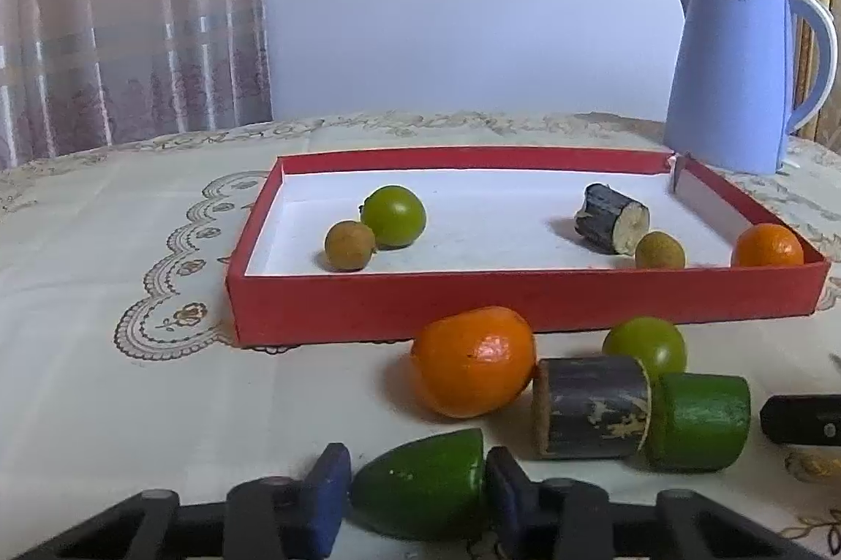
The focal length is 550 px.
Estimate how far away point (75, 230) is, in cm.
35.7
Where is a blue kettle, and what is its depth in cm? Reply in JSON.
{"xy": [729, 111], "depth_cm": 50.5}
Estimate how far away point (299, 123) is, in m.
0.620
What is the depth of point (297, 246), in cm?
31.6
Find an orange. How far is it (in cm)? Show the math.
Location: (473, 362)
Edges: (413, 380), (535, 346)
Span in the image = sqrt((535 - 413)^2 + (380 - 346)^2) = 127 px
Actual span: about 4.3 cm
Distance from the camera = focal length * actual span / span in the image = 550 * 4.3 / 127 = 18.6 cm
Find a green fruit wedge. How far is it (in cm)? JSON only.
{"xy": [425, 487], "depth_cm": 13.7}
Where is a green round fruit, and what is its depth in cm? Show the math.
Location: (392, 210)
Edges: (377, 190), (412, 242)
Span in the image = sqrt((412 - 377)^2 + (242 - 190)^2) = 63 px
Actual span: about 3.5 cm
Distance from the camera = focal length * actual span / span in the image = 550 * 3.5 / 63 = 30.6 cm
